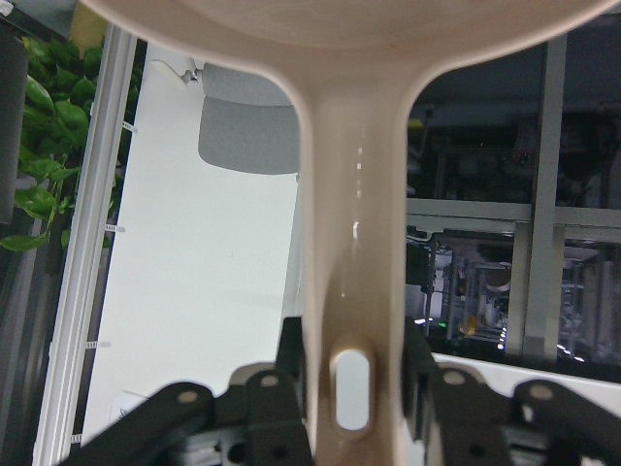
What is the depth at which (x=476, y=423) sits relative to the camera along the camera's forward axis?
0.088 m

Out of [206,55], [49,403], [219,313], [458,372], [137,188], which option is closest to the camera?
[458,372]

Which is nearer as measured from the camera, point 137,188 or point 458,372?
point 458,372

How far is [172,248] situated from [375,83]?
6.450 ft

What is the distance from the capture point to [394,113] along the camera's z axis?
13.8cm

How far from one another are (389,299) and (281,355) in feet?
0.122

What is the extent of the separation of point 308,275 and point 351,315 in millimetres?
18

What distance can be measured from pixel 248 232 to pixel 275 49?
5.641 feet

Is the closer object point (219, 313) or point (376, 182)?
point (376, 182)

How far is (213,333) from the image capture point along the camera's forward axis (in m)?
1.900

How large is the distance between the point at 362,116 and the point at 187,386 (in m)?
0.092

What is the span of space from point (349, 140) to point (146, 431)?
0.314ft

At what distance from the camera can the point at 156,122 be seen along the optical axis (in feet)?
6.738

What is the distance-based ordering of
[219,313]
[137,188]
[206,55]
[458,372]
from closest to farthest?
[458,372], [206,55], [219,313], [137,188]

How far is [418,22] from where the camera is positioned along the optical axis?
0.154m

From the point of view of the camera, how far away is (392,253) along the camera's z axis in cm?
13.7

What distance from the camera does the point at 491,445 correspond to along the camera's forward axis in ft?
0.268

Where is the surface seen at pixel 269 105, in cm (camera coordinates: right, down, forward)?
(-16.6, -46.3, 164.2)

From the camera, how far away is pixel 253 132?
5.477ft

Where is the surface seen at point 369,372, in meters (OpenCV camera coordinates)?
(0.016, 0.042, 0.134)

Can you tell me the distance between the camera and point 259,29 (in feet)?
0.511

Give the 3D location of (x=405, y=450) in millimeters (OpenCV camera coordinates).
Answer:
(30, 73, 150)

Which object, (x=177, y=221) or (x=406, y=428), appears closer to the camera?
(x=406, y=428)
